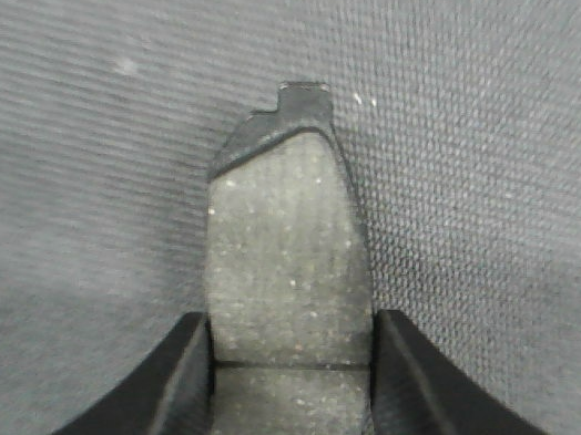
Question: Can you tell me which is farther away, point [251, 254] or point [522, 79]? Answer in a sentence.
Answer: Point [522, 79] is deeper.

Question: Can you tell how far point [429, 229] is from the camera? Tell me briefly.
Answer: Close to 0.137 m.

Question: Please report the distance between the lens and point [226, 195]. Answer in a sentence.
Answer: Its depth is about 0.108 m.

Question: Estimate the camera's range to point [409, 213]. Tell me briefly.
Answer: 0.136 m.

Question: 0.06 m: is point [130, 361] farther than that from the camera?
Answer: Yes.

